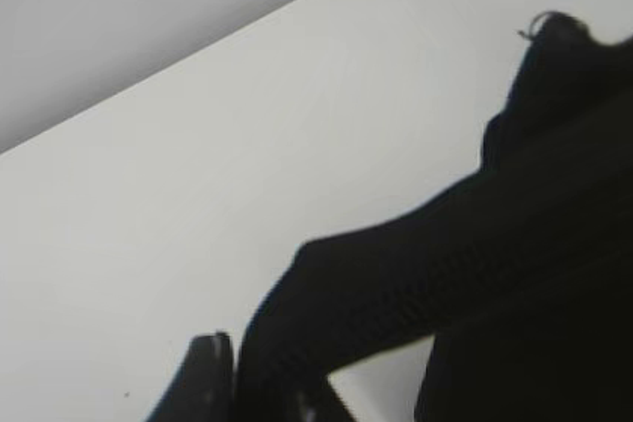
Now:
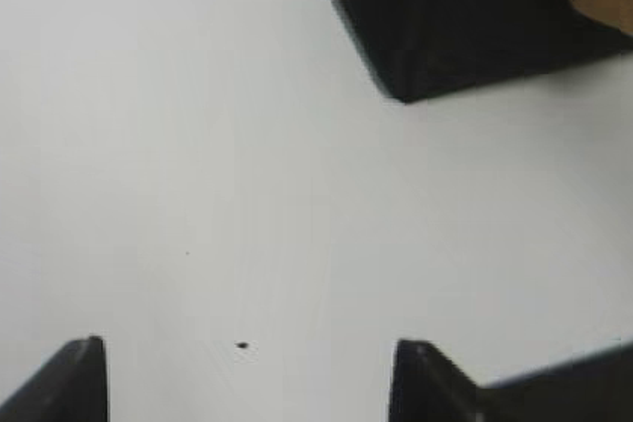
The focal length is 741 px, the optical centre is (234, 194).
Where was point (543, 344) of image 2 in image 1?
out of view
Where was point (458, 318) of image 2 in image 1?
out of view
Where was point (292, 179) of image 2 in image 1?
out of view
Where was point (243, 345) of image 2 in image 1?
out of view
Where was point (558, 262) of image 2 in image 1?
out of view
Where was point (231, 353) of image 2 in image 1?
out of view
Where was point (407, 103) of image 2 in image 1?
out of view
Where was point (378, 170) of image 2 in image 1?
out of view
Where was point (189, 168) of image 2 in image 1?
out of view
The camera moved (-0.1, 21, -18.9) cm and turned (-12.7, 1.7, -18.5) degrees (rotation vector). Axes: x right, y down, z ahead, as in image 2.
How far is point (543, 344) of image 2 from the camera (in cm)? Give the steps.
In image 1: out of view, so can't triangulate
Depth ≈ 35.8 cm
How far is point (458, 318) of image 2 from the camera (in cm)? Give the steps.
In image 1: out of view, so can't triangulate
Depth ≈ 36.2 cm
